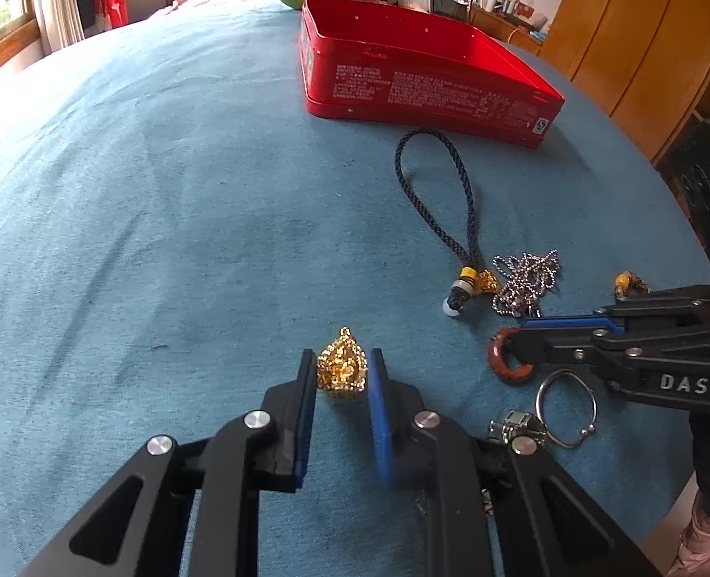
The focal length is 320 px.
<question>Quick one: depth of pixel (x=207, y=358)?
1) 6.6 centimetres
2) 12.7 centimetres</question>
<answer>2)</answer>
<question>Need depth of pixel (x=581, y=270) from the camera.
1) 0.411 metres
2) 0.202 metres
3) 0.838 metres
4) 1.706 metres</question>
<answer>2)</answer>
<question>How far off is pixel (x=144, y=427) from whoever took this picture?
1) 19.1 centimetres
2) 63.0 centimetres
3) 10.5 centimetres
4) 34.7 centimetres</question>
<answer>3)</answer>
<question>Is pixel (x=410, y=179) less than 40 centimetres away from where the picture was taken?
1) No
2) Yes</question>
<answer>2)</answer>
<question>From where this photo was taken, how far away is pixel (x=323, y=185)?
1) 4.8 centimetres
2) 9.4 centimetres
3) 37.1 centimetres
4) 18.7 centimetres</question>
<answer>4)</answer>
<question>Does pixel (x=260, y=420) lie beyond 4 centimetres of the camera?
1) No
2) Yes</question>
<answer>2)</answer>
